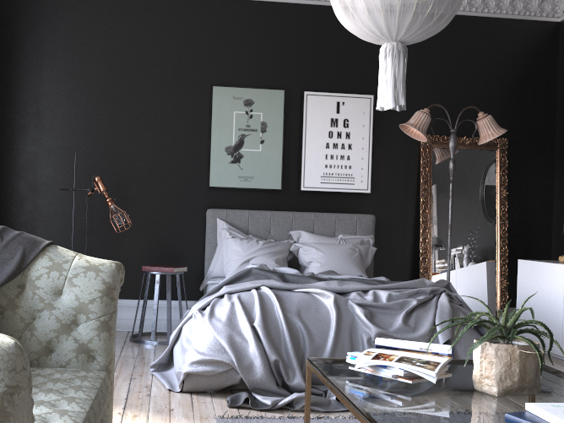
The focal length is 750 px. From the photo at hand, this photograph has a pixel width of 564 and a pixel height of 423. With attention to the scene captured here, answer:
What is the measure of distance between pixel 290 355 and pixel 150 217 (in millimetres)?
3252

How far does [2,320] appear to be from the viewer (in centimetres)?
359

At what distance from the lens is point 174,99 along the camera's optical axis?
308 inches

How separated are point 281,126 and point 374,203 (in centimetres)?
131

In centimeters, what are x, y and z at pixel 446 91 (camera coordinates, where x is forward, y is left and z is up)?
(826, -179, 131)

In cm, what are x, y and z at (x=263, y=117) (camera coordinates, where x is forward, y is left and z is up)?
(791, 19, 99)

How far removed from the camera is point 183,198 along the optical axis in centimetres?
782

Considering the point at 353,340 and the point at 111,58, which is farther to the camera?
the point at 111,58

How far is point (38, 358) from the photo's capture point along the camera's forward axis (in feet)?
11.8

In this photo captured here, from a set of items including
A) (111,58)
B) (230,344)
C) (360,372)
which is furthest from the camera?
(111,58)

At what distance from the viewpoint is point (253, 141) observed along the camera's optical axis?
7.89 metres

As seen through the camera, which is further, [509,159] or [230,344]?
[509,159]

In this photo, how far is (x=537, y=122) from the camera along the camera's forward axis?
8418mm

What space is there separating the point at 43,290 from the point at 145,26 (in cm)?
474

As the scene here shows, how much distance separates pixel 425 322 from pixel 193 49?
4.06m

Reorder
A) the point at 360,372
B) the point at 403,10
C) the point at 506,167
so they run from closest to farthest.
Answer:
1. the point at 360,372
2. the point at 403,10
3. the point at 506,167

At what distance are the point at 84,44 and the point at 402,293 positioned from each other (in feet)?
14.2

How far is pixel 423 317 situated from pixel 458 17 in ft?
13.9

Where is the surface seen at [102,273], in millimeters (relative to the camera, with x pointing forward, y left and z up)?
(3748, 905, -315)

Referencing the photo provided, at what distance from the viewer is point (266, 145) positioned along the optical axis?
25.9ft

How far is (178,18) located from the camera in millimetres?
7835

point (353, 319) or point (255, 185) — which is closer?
point (353, 319)

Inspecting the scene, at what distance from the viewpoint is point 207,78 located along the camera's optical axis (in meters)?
7.87
